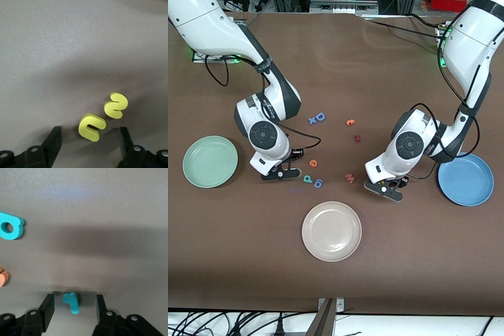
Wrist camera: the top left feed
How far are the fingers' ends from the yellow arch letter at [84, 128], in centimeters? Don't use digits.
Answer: two centimetres
